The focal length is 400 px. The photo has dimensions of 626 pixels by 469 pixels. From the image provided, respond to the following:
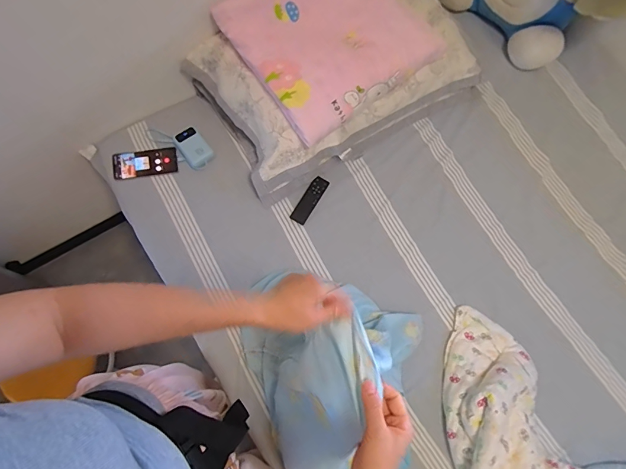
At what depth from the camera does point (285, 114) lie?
88.1cm

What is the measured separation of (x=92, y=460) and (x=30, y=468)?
4.0cm

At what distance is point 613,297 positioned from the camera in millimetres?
1038

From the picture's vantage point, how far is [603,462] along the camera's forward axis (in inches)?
34.98

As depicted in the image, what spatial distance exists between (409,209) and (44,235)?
109.7 cm

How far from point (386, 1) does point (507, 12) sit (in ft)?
1.434

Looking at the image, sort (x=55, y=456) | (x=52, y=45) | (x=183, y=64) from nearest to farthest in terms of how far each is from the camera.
(x=55, y=456) → (x=52, y=45) → (x=183, y=64)

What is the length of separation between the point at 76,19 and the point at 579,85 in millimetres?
1280

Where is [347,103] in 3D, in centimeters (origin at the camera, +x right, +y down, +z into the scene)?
(7.3, -28.9, 88.4)

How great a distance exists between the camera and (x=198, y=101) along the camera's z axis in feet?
3.479

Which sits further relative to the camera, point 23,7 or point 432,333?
point 432,333

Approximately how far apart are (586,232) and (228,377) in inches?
37.97

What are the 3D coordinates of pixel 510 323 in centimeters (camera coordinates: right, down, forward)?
(47.9, 21.8, 100.1)

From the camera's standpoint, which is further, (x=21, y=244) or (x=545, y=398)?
(x=21, y=244)

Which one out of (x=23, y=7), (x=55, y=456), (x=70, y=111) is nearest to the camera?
(x=55, y=456)

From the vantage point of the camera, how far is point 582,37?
114.2 centimetres

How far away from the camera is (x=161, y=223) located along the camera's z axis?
0.981 meters

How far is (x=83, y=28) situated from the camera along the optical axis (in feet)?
2.031

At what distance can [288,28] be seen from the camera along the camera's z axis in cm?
89.0

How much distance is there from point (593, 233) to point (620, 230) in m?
0.061

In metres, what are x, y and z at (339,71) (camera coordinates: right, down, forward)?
(0.056, -0.360, 0.885)

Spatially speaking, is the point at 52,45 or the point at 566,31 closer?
the point at 52,45

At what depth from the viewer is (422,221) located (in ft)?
3.426
